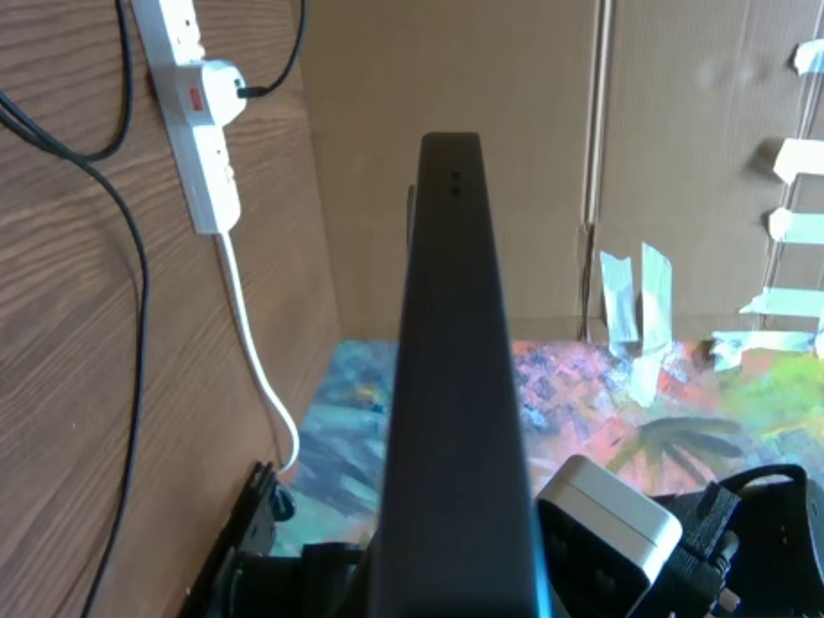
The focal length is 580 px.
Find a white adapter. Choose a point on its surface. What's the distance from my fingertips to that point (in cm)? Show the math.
Where the fingertips would meet: pixel (454, 529), depth ≈ 9.5 cm
White adapter: pixel (197, 83), depth ≈ 47.1 cm
Ahead = object depth - fingertip depth = 47.1 - 9.5 = 37.6 cm
Right of the fingertips ≈ -21.3 cm
Down from the fingertips ≈ -23.0 cm
Distance = √(ahead² + right² + down²) = √(37.6² + (-21.3)² + (-23.0)²) = 49.0 cm
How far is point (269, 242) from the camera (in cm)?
73.6
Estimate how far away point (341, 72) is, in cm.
86.4
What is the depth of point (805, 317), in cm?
102.7
